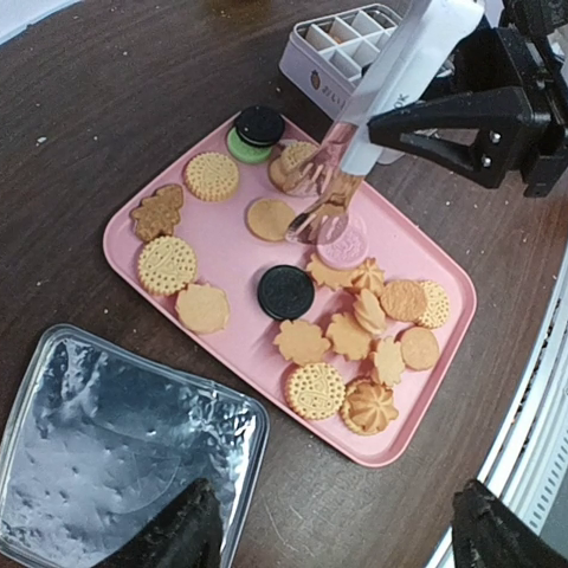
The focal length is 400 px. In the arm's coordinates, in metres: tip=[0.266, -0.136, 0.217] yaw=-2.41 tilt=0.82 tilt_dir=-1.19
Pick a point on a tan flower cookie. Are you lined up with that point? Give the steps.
Tan flower cookie: at (301, 342)
Spot straight below the gripper: (241, 452)
Offset right in the picture ≈ 0.041 m
Offset up in the picture ≈ 0.086 m
Picture right, in the arm's axes = (cos(yaw), sin(yaw)) = (cos(-2.41), sin(-2.41)) = (-0.744, -0.668)
Picture up, in the arm's axes = (-sin(yaw), cos(yaw)) = (0.668, -0.744)
Move = offset right × picture right + offset up × picture up = 0.041 × (-0.744, -0.668) + 0.086 × (0.668, -0.744) = (0.027, -0.091) m
Target = tip + move = (0.266, -0.136) + (0.027, -0.091) = (0.293, -0.227) m
Distance to move = √(0.027² + (-0.091)²) = 0.095 m
Lined up (within 0.02 m)? 0.095 ≥ 0.02, so no
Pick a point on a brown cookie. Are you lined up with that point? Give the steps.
Brown cookie: at (402, 298)
Spot straight below the gripper: (241, 452)
Offset right in the picture ≈ 0.136 m
Offset up in the picture ≈ 0.136 m
Picture right, in the arm's axes = (cos(yaw), sin(yaw)) = (cos(-2.41), sin(-2.41)) = (-0.744, -0.668)
Picture up, in the arm's axes = (-sin(yaw), cos(yaw)) = (0.668, -0.744)
Move = offset right × picture right + offset up × picture up = 0.136 × (-0.744, -0.668) + 0.136 × (0.668, -0.744) = (-0.010, -0.192) m
Target = tip + move = (0.266, -0.136) + (-0.010, -0.192) = (0.256, -0.328) m
Distance to move = √((-0.010)² + (-0.192)²) = 0.192 m
Lined up (within 0.02 m)? 0.192 ≥ 0.02, so no
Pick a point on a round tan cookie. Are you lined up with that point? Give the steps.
Round tan cookie: at (211, 174)
Spot straight below the gripper: (241, 452)
Offset right in the picture ≈ -0.045 m
Offset up in the picture ≈ 0.224 m
Picture right, in the arm's axes = (cos(yaw), sin(yaw)) = (cos(-2.41), sin(-2.41)) = (-0.744, -0.668)
Picture up, in the arm's axes = (-sin(yaw), cos(yaw)) = (0.668, -0.744)
Move = offset right × picture right + offset up × picture up = -0.045 × (-0.744, -0.668) + 0.224 × (0.668, -0.744) = (0.183, -0.137) m
Target = tip + move = (0.266, -0.136) + (0.183, -0.137) = (0.449, -0.273) m
Distance to move = √(0.183² + (-0.137)²) = 0.229 m
Lined up (within 0.02 m)? 0.229 ≥ 0.02, so no
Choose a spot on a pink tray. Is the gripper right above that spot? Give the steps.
Pink tray: at (234, 259)
Spot straight below the gripper: (241, 452)
Offset right in the picture ≈ -0.015 m
Offset up in the picture ≈ 0.153 m
Picture right, in the arm's axes = (cos(yaw), sin(yaw)) = (cos(-2.41), sin(-2.41)) = (-0.744, -0.668)
Picture up, in the arm's axes = (-sin(yaw), cos(yaw)) = (0.668, -0.744)
Move = offset right × picture right + offset up × picture up = -0.015 × (-0.744, -0.668) + 0.153 × (0.668, -0.744) = (0.113, -0.104) m
Target = tip + move = (0.266, -0.136) + (0.113, -0.104) = (0.379, -0.240) m
Distance to move = √(0.113² + (-0.104)²) = 0.154 m
Lined up (within 0.02 m)? 0.154 ≥ 0.02, so no
